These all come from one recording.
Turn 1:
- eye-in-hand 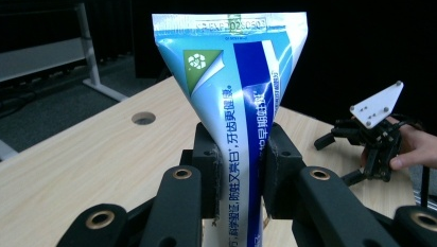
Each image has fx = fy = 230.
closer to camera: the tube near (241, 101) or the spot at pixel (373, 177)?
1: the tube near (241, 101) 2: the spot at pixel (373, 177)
1
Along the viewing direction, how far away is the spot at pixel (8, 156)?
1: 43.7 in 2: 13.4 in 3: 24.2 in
1
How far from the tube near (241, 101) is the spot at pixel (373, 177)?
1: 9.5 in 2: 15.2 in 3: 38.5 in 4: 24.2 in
2
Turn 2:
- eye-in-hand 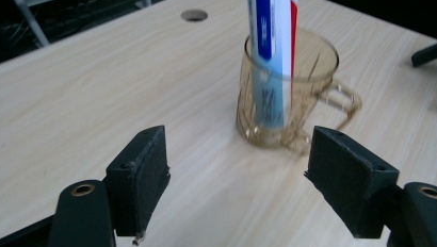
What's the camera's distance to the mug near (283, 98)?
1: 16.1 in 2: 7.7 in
2
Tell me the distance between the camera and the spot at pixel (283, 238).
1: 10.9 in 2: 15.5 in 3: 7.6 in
3
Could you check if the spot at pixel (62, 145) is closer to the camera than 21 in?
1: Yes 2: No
1
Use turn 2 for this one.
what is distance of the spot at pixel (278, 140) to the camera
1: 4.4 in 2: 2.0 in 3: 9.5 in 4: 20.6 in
3
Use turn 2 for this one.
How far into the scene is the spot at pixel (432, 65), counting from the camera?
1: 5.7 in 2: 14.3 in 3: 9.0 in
2
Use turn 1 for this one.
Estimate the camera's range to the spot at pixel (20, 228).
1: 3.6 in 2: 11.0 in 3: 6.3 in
2
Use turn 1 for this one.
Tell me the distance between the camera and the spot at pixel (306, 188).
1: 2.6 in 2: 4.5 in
1
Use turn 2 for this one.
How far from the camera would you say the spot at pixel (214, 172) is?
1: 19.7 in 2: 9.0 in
2
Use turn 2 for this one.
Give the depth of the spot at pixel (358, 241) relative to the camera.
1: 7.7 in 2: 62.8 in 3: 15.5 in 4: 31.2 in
1
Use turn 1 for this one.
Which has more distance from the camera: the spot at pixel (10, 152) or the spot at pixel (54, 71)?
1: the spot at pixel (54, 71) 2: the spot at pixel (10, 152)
1
